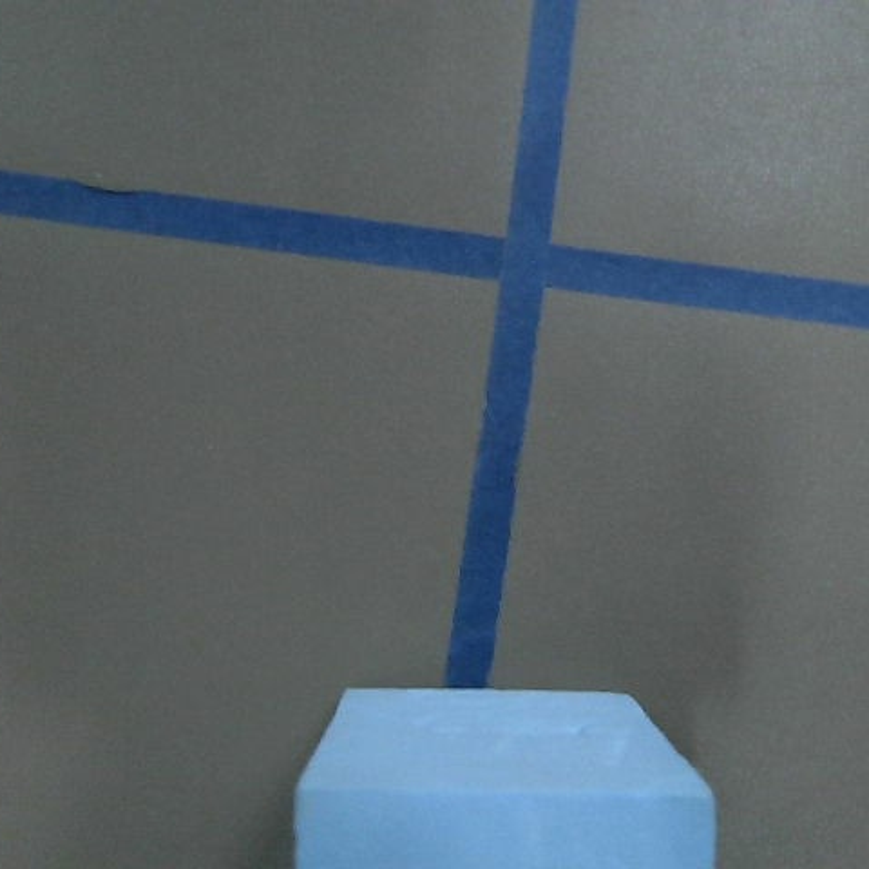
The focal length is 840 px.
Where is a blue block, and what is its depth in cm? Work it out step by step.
Location: (422, 779)
Edge pixels: (301, 779), (701, 779)
Size in pixels = 701 - 301 = 400 px
Actual size ≈ 6.0 cm
Depth = focal length · actual size / size in pixels = 840 · 6.0 / 400 = 12.6 cm
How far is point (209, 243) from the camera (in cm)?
18.5
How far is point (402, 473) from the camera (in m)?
0.182
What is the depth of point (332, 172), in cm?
18.7
